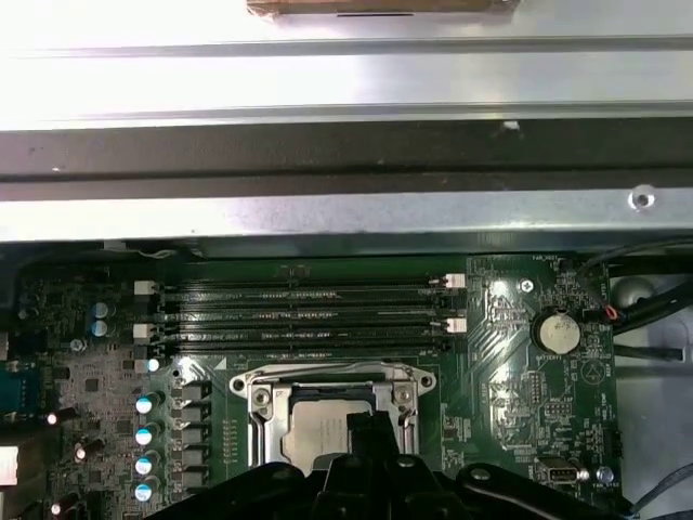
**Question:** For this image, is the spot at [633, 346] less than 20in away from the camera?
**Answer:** yes

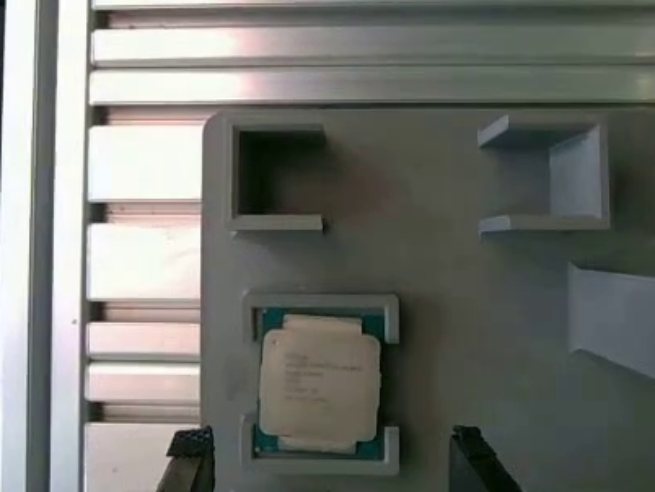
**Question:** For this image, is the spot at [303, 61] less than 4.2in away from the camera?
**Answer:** no

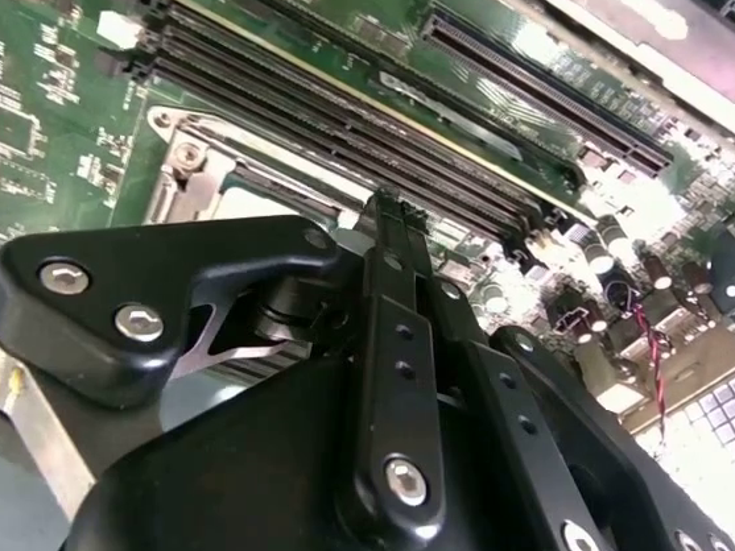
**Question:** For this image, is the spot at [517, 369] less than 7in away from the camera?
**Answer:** yes

